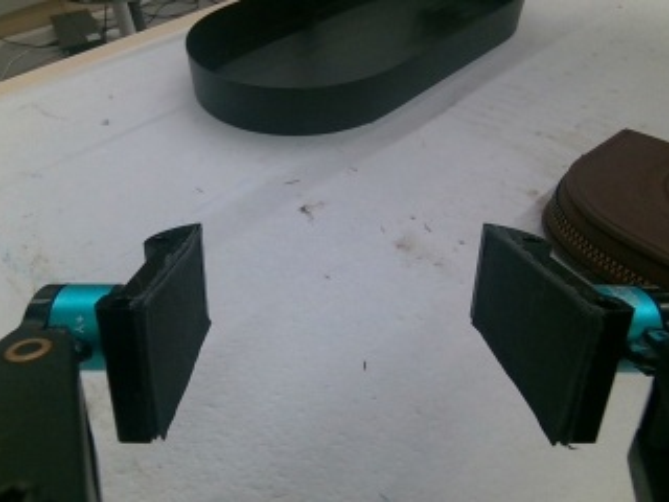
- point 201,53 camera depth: 0.313 m
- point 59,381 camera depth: 0.059 m
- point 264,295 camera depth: 0.186 m
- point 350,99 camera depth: 0.259 m
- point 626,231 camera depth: 0.174 m
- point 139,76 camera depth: 0.326 m
